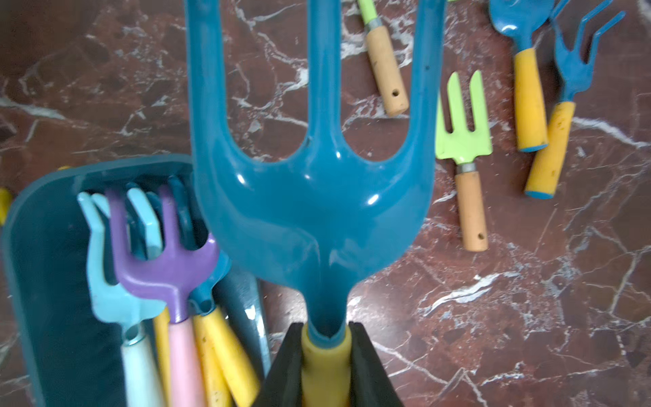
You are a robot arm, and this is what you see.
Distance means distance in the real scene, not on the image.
1. how far point (102, 385) from point (106, 176)
No need to be exact.
18 cm
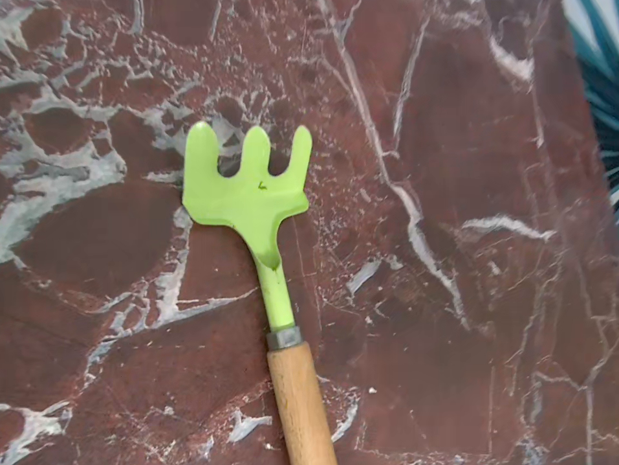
2. how far point (43, 21) from point (312, 295)
No need to be exact.
18 cm
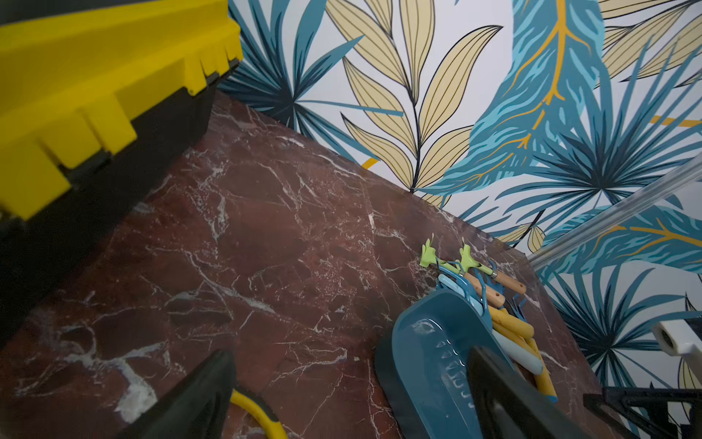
3. how far point (76, 277) from point (386, 212)
No need to be exact.
45 cm
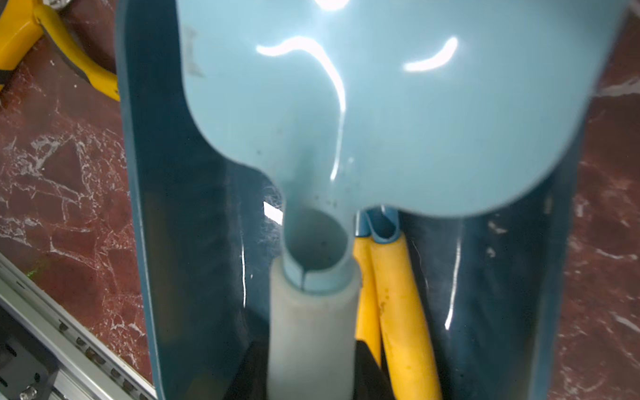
4. how far point (149, 141) from point (25, 332)
No need to be exact.
28 cm
